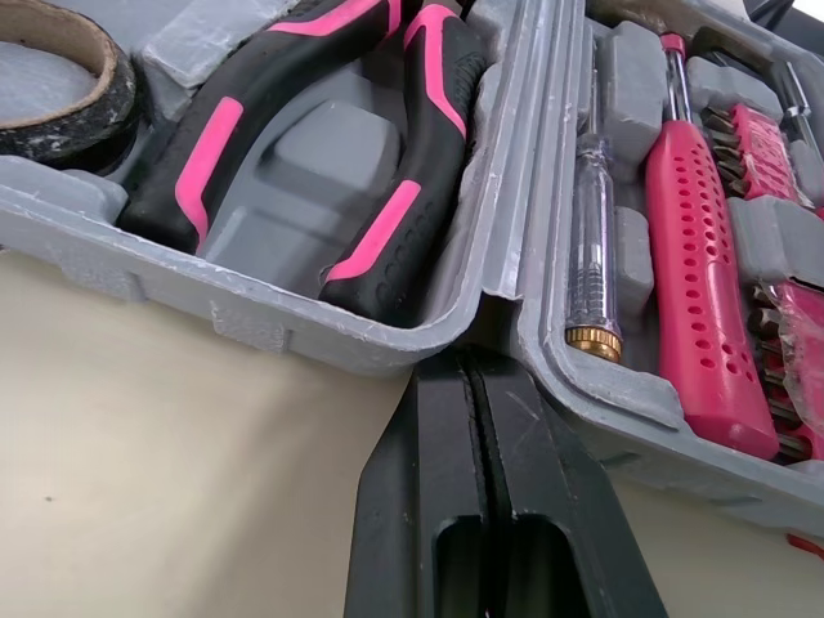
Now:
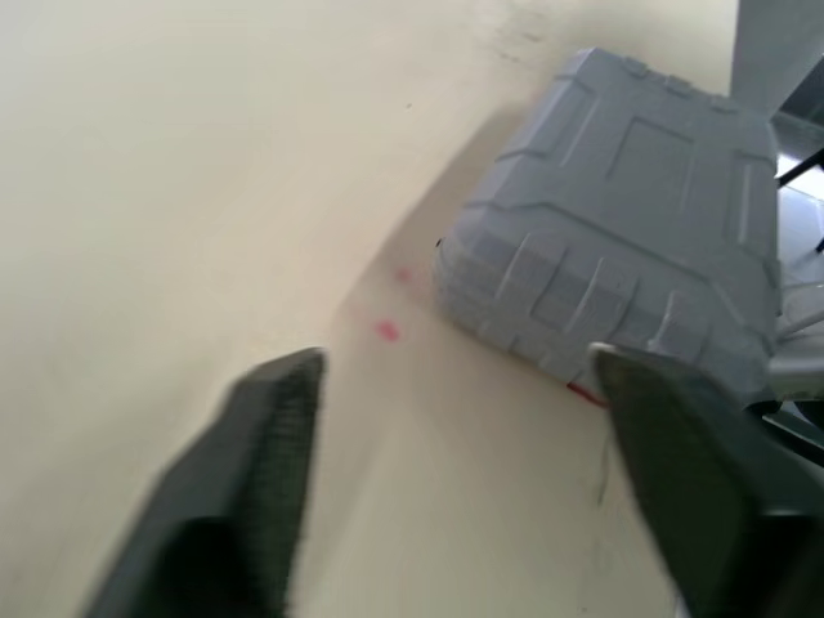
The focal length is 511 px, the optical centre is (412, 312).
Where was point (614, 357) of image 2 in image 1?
on the gripper
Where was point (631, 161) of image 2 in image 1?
out of view
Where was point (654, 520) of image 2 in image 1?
on the gripper
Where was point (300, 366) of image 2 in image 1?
on the gripper
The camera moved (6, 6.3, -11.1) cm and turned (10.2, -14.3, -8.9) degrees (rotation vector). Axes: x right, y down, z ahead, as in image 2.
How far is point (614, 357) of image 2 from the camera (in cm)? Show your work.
Match in image 1: it moves with the camera, so can't triangulate
Estimated depth ≈ 9.6 cm
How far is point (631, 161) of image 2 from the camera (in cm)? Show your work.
Match in image 1: out of view, so can't triangulate
Estimated depth ≈ 19.3 cm
